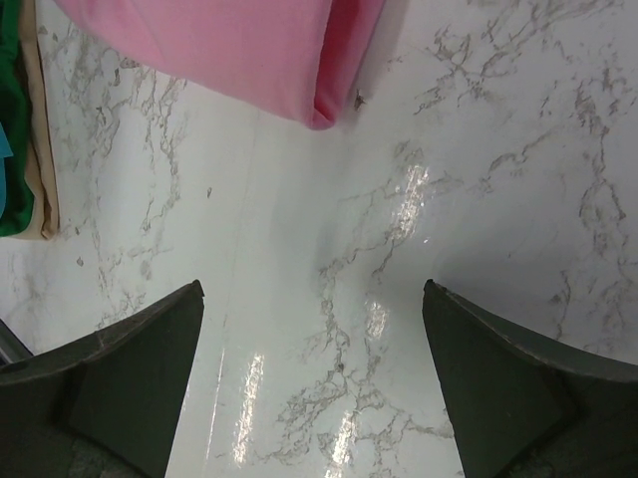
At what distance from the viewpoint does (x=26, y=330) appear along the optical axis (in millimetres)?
401

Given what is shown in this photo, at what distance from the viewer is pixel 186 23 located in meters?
0.163

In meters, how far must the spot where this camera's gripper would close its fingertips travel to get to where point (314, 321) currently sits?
0.042

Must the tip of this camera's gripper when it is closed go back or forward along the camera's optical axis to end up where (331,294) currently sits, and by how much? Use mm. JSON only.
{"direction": "forward", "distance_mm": 31}

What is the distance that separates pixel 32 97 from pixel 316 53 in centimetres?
30.7

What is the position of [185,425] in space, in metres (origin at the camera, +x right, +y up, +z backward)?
(-0.088, -0.124, -0.259)

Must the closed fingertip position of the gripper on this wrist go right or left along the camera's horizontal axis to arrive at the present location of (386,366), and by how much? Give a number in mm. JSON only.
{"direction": "right", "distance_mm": 32}

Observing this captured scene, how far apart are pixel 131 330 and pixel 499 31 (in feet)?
0.478

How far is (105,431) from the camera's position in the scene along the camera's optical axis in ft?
0.266

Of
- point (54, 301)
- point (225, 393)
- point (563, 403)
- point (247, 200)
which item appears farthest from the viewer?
point (54, 301)

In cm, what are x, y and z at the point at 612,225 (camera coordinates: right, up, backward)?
(9.0, 0.4, -11.8)

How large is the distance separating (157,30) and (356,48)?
94 millimetres

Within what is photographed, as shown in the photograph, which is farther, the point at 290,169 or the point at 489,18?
the point at 290,169

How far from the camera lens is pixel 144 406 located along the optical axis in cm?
9.9

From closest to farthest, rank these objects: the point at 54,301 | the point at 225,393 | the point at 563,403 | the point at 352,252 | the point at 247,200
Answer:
the point at 563,403 → the point at 352,252 → the point at 247,200 → the point at 225,393 → the point at 54,301

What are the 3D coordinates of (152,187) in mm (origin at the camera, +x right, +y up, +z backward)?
(-105, 33, -247)

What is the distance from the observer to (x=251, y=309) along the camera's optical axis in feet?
0.688

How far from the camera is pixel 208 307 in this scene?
23.0 cm

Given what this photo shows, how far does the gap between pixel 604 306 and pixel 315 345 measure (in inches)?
4.61

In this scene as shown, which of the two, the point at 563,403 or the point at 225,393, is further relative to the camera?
the point at 225,393

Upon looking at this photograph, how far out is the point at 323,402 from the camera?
19.0cm

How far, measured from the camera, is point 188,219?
0.755 feet

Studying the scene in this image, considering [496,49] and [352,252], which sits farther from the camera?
[352,252]

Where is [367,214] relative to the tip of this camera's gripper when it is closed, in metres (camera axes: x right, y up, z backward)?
(0.023, 0.031, -0.015)

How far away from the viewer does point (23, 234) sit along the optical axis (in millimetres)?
327

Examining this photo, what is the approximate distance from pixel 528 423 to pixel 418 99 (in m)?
0.114

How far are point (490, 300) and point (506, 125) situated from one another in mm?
61
